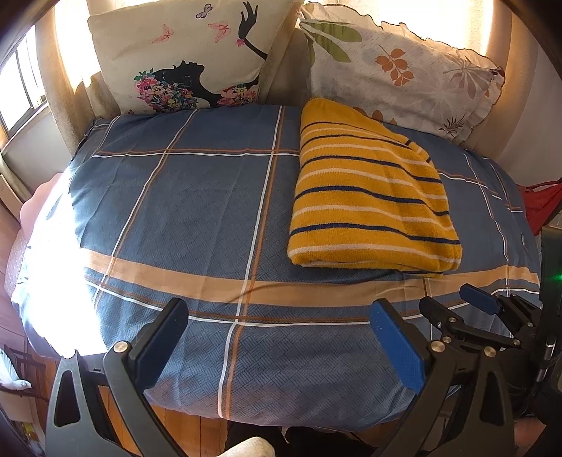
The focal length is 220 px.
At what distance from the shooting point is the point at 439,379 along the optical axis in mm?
47

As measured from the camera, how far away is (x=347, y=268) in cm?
21.8

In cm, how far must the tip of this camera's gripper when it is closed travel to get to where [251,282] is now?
8.7

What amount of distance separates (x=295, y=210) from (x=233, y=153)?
15.7cm

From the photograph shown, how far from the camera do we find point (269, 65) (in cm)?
33.6

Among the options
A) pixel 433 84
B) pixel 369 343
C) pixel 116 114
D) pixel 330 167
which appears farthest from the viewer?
pixel 116 114

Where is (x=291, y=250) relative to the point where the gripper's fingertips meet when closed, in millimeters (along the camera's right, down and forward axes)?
(12, -23, 70)

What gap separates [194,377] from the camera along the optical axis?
0.16 meters

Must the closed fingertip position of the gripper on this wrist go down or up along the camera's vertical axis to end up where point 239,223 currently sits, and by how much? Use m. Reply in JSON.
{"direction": "up", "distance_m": 0.051}

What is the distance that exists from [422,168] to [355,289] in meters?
0.17

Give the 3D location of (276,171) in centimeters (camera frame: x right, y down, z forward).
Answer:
(-0.3, -8.9, 28.6)

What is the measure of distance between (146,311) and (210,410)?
0.12 m

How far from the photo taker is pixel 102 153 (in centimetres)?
32.7

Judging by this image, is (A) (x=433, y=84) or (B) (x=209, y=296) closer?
(B) (x=209, y=296)

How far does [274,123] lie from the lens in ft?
1.13

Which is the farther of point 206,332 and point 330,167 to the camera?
point 330,167

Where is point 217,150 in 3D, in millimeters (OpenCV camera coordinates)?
(-95, -136, 311)

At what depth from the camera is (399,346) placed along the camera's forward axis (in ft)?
0.25

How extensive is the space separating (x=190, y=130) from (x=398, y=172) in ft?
1.14

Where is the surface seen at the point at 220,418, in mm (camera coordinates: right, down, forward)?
(-57, 177, 153)

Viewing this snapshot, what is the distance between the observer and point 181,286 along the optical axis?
0.679 feet

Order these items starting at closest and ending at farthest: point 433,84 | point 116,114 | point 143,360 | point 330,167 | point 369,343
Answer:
point 143,360
point 369,343
point 330,167
point 433,84
point 116,114

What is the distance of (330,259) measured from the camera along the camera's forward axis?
7.50 inches

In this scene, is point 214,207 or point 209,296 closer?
point 209,296

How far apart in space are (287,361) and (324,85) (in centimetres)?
46.4

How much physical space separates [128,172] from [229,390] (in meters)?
0.35

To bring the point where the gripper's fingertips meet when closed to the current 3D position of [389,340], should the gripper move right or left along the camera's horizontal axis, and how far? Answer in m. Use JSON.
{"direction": "right", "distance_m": 0.055}
